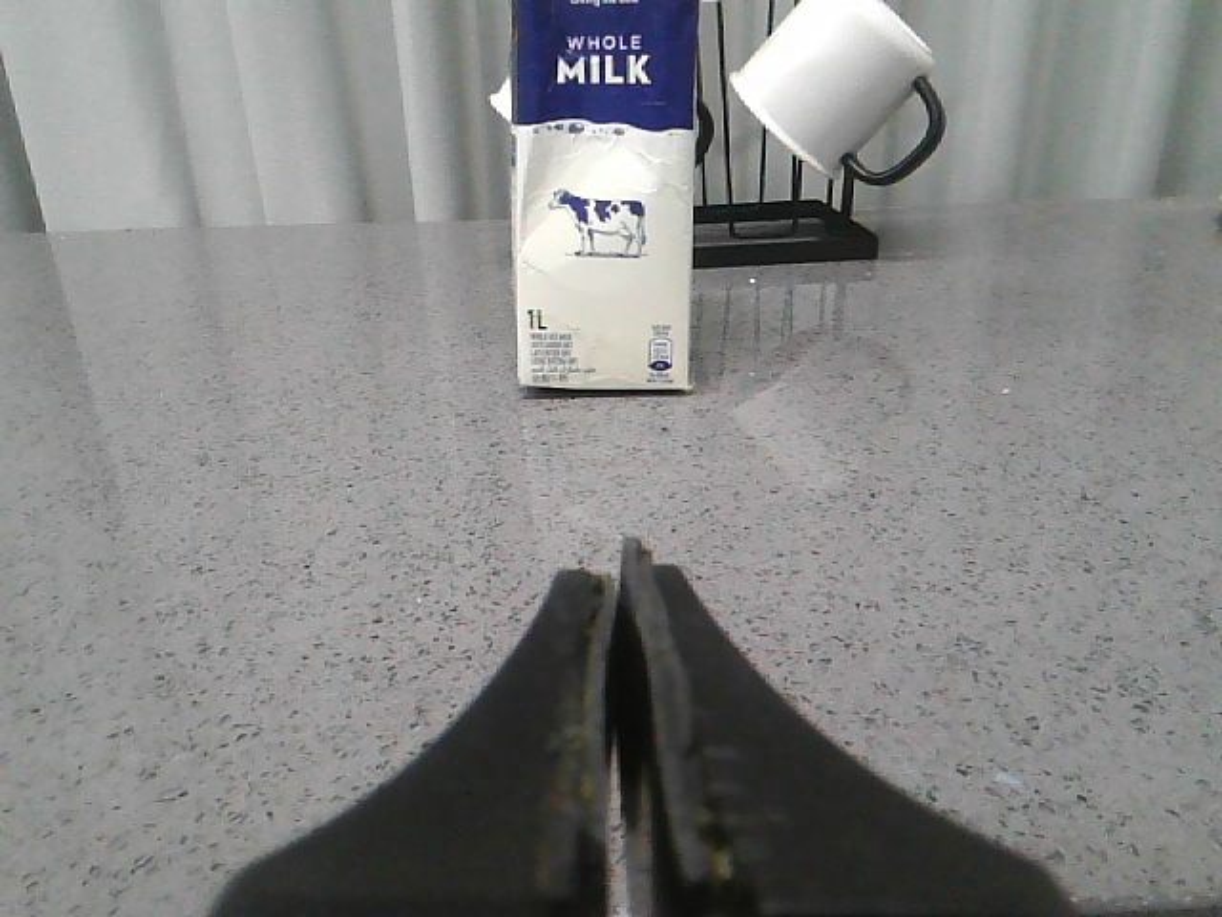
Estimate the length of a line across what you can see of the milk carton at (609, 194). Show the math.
Real size: about 7.1 cm
Edge pixels: (513, 192), (691, 196)
Size in pixels = sqrt((691 - 513)^2 + (196 - 192)^2) = 178 px
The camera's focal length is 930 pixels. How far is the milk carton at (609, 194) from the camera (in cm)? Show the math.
Distance = focal length * real size / size in pixels = 930 * 7.1 / 178 = 37.1 cm
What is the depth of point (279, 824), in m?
0.20
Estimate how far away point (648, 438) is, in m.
0.37
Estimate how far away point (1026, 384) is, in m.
0.41
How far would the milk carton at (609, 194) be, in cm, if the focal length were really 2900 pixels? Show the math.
Distance = focal length * real size / size in pixels = 2900 * 7.1 / 178 = 115.7 cm
